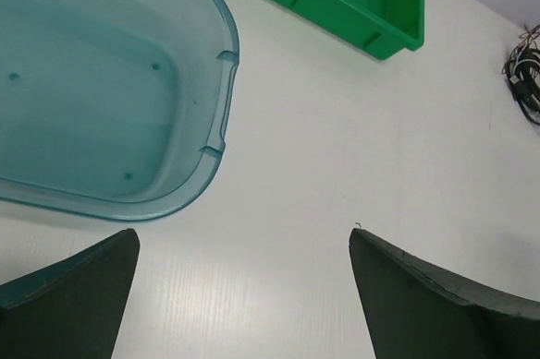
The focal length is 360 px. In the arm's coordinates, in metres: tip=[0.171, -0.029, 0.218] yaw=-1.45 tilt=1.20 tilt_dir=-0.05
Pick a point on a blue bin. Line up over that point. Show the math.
Blue bin: pixel (88, 89)
Where the gripper would land: (154, 270)
Gap right in the image: about -0.079 m
Gap up in the image: about 0.173 m
Image right, in the arm's axes = (cos(yaw), sin(yaw)) = (cos(-1.45), sin(-1.45)) = (0.121, -0.993)
Image up, in the arm's axes = (-sin(yaw), cos(yaw)) = (0.993, 0.121)
Move = gap right * image right + gap up * image up = -0.079 * (0.121, -0.993) + 0.173 * (0.993, 0.121) = (0.162, 0.099) m
New position = tip + move = (0.171, -0.029) + (0.162, 0.099) = (0.333, 0.070) m
Distance to move = sqrt(0.162^2 + 0.099^2) = 0.190 m
Already lined up (within 0.02 m)? 0.190 >= 0.02, so no
